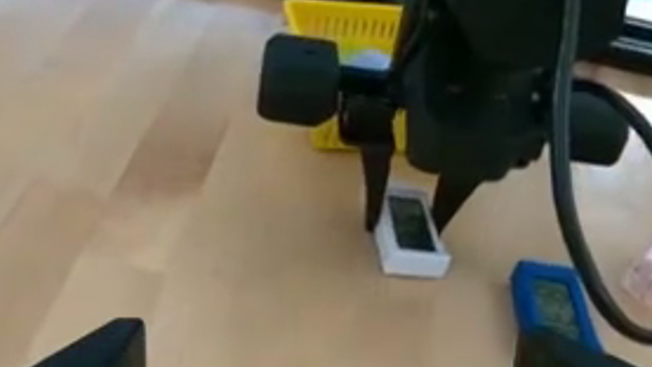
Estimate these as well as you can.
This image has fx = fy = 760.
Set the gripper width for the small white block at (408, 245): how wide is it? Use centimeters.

3.5 cm

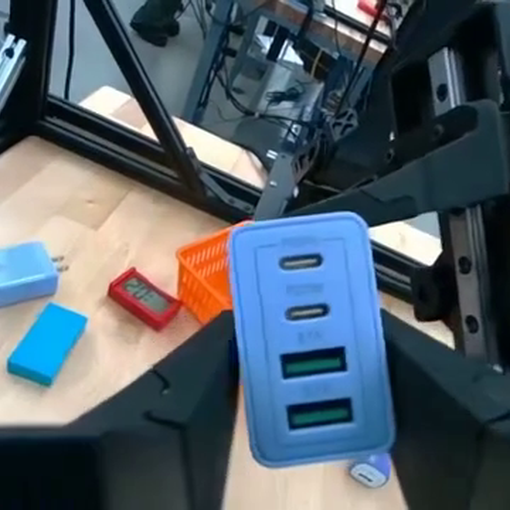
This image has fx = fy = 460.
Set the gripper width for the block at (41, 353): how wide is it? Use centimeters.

3.5 cm

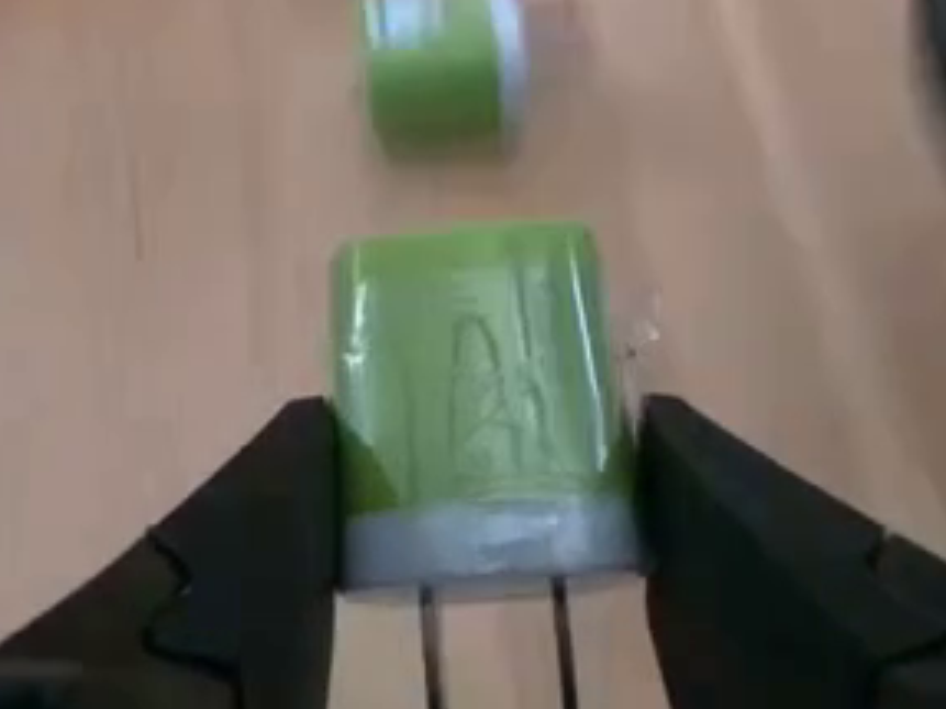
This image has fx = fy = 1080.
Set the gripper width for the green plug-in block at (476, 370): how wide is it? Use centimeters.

2.6 cm

